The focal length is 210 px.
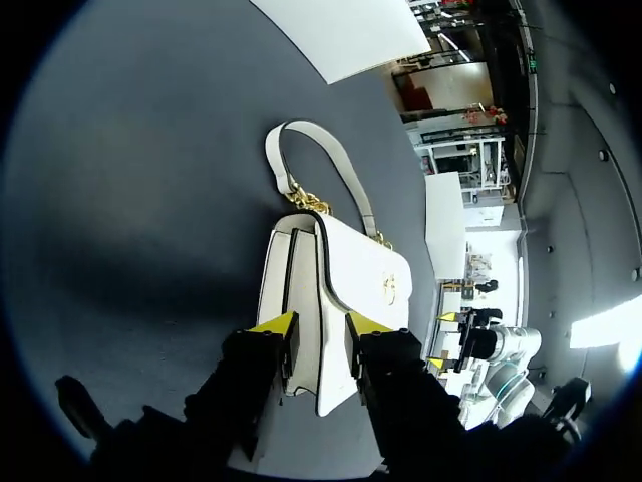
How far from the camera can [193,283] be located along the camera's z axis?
0.363ft

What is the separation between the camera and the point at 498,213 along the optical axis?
3.384 metres

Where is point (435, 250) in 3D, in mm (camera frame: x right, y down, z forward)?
(408, 41, 675)

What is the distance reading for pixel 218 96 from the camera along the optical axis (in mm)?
119

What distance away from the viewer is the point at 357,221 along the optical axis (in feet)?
0.893

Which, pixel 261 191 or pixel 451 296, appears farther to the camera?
pixel 451 296

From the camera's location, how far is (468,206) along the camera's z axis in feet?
11.986

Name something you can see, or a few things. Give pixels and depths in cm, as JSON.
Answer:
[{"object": "strap", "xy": [342, 164], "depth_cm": 23.4}]

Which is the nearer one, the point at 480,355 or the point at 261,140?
the point at 261,140

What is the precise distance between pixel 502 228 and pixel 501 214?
68.8cm

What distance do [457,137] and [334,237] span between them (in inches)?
144.42

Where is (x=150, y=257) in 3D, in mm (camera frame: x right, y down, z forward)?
(-94, 10, 90)

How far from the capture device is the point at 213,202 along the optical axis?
0.404 ft

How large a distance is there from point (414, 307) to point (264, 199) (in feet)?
1.790

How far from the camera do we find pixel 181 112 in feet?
0.323

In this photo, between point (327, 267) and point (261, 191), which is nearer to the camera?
point (327, 267)

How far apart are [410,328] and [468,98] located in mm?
4679

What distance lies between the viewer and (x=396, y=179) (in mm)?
427
